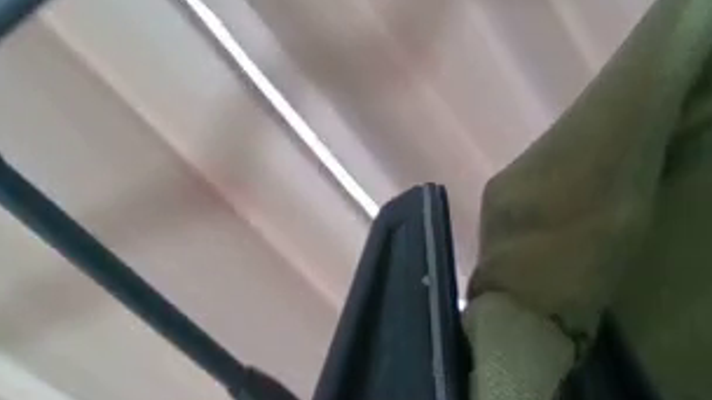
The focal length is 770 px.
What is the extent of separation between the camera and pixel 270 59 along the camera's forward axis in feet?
2.073

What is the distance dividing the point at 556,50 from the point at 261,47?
0.255m

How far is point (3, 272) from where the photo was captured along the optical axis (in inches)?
26.83

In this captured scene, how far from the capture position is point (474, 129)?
0.692 m

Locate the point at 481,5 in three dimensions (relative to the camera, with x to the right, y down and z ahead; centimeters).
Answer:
(10.5, -16.1, 63.9)

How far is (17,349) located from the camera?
73.2 cm

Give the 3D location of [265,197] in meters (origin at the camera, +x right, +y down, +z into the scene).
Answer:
(-0.079, -0.002, 0.692)

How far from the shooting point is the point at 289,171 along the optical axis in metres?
0.682

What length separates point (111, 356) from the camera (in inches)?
29.28

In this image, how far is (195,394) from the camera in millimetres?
789

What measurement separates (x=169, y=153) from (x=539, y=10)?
0.333m

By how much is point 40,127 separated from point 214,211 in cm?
15.5

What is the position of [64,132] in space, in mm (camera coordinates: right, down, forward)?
(-234, -54, 639)

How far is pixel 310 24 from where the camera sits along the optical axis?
2.047 ft

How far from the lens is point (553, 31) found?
26.04 inches

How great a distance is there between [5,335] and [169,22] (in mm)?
340
